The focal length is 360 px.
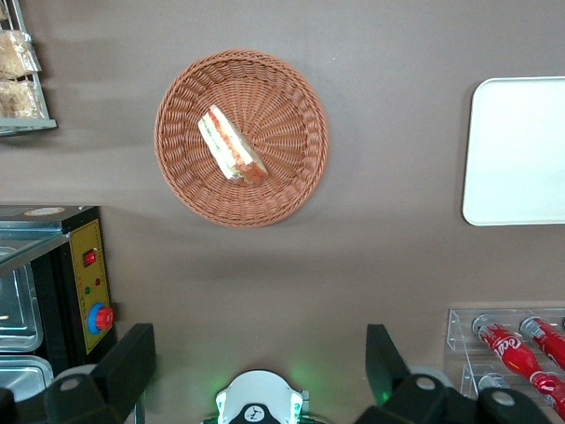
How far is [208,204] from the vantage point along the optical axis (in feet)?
2.152

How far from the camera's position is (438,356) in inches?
29.60

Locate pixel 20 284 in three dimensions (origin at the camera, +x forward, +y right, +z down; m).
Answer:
(0.621, -0.446, 0.124)

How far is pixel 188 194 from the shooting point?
2.109 ft

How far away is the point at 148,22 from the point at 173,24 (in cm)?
4.3

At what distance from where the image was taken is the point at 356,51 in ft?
2.027

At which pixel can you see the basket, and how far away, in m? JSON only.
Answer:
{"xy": [190, 186], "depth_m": 0.653}

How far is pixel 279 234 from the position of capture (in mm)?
699

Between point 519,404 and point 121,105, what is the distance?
703 millimetres

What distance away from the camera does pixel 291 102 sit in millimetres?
623

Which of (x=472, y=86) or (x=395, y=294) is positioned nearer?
(x=472, y=86)

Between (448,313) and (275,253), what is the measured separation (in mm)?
374

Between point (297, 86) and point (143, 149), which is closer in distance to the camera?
point (297, 86)

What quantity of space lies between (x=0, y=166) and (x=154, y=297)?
1.234 ft

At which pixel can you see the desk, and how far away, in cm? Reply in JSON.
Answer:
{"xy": [362, 266], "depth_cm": 70.9}

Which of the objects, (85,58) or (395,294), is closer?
(85,58)

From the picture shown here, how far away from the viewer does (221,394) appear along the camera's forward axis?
77.3cm

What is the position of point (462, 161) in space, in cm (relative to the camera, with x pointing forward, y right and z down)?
(65.5, 33.1, -9.2)

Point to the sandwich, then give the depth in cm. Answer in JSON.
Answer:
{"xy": [230, 144], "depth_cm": 56.6}

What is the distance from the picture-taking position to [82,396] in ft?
0.328
